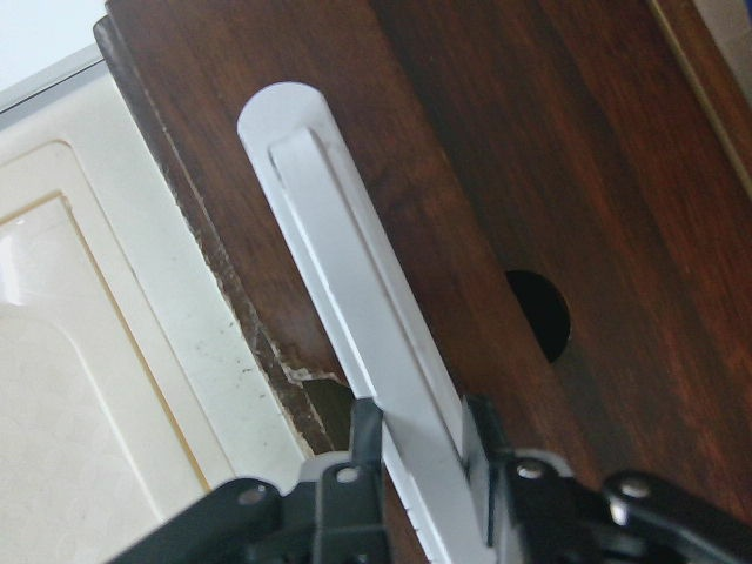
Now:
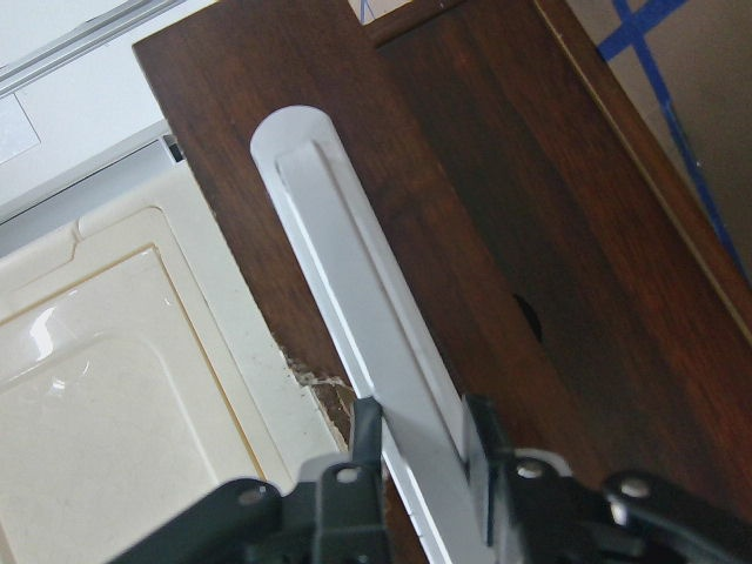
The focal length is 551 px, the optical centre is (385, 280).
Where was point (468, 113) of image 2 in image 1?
[488, 26]
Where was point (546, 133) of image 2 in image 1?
[591, 59]
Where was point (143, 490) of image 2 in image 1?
[59, 510]
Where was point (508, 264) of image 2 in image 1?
[532, 235]
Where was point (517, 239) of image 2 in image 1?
[546, 201]
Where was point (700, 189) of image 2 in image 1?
out of view
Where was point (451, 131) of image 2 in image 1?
[465, 50]
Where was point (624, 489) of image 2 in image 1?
on the gripper
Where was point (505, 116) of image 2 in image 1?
[538, 34]
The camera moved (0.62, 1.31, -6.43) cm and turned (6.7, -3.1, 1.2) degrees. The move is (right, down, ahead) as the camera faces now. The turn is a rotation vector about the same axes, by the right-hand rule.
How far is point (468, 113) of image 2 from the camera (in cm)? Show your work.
In image 1: (488, 26)
Lens distortion: small
Corrected for the turn = (488, 26) rotated by (-6.7, 3.1, -1.2) degrees = (509, 96)
Parallax in x = 509 − 468 = 41 px
Pixels from centre = 509 − 385 = 124 px
Depth = (focal length × move right − pixels from centre × move ahead) / parallax = (551 × 0.62 − 124 × (-6.43)) / 41 = (341.62 − (-797.32)) / 41 = 1138.94 / 41 = 27.8 cm
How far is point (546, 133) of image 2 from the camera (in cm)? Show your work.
In image 1: (591, 59)
Lens distortion: small
Corrected for the turn = (591, 59) rotated by (-6.7, 3.1, -1.2) degrees = (613, 123)
Parallax in x = 613 − 546 = 67 px
Pixels from centre = 613 − 385 = 228 px
Depth = (focal length × move right − pixels from centre × move ahead) / parallax = (551 × 0.62 − 228 × (-6.43)) / 67 = (341.62 − (-1466.04)) / 67 = 1807.66 / 67 = 27.0 cm
